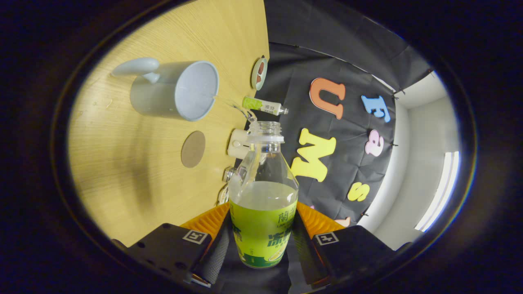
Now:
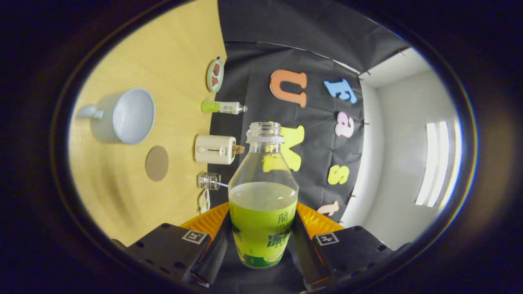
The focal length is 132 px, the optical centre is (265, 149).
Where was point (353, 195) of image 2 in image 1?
[366, 214]
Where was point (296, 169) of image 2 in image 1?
[320, 179]
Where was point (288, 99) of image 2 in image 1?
[325, 108]
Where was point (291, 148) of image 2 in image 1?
[319, 159]
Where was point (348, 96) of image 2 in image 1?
[382, 114]
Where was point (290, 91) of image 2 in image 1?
[328, 101]
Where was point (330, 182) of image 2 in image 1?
[349, 198]
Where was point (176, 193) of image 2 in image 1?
[198, 183]
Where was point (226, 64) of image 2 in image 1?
[269, 65]
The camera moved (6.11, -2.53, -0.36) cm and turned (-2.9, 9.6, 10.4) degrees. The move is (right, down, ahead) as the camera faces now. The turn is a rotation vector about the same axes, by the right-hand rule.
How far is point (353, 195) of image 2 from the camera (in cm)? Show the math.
Same point in image 1: (366, 214)
Lens distortion: too large to triangulate
Estimated depth ≈ 114.0 cm
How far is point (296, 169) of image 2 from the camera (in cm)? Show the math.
Same point in image 1: (320, 179)
Lens distortion: too large to triangulate
Estimated depth ≈ 94.1 cm
